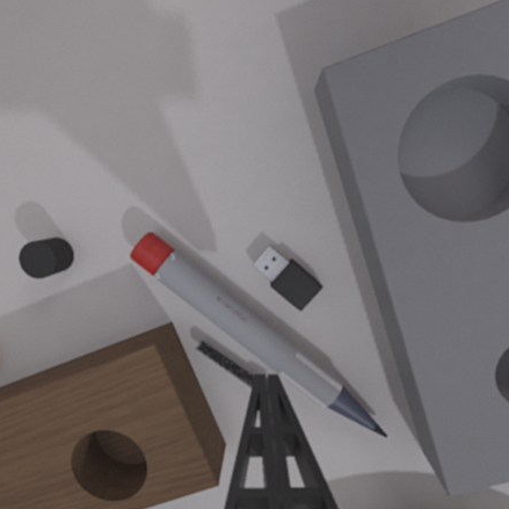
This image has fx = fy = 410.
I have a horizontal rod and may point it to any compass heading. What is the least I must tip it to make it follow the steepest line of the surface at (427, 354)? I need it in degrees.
0
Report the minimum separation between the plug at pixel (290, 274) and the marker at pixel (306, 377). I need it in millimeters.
13
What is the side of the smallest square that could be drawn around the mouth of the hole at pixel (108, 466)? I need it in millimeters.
35
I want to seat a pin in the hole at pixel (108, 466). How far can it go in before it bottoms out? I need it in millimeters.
26
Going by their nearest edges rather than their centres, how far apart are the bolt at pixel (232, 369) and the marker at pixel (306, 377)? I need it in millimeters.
7
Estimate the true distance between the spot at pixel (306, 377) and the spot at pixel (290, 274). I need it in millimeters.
47
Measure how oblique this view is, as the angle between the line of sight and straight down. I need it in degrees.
8
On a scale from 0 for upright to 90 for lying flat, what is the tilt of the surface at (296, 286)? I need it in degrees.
90
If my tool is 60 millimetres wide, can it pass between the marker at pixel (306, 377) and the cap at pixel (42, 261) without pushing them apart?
Nope
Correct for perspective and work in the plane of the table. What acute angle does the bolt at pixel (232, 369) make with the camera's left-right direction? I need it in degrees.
35
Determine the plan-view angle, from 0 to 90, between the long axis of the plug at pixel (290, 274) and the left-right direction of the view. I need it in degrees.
41
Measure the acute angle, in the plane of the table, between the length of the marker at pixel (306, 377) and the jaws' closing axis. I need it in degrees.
39
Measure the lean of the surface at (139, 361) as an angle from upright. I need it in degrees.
90
